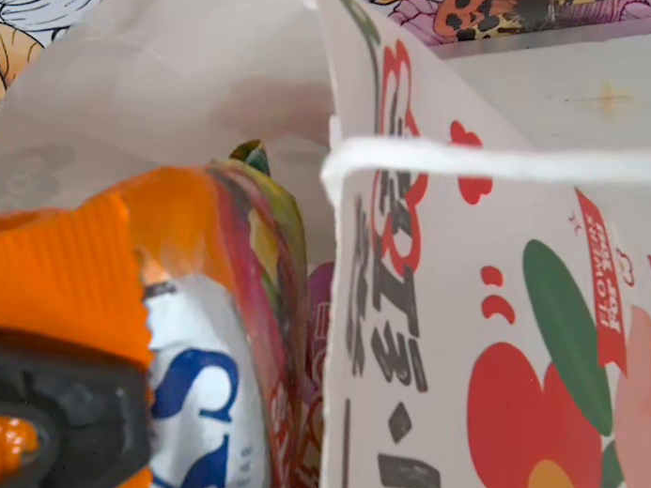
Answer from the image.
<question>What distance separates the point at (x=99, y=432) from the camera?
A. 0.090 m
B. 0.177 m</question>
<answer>A. 0.090 m</answer>
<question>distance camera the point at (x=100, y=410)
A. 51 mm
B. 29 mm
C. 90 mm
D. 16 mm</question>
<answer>C. 90 mm</answer>
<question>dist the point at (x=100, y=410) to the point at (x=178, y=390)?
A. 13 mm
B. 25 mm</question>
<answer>A. 13 mm</answer>
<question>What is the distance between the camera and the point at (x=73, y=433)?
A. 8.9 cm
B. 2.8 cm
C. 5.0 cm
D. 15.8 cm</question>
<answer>A. 8.9 cm</answer>
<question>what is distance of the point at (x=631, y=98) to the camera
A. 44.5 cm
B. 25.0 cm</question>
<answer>A. 44.5 cm</answer>
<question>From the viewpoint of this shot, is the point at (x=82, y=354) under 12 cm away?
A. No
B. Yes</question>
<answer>B. Yes</answer>
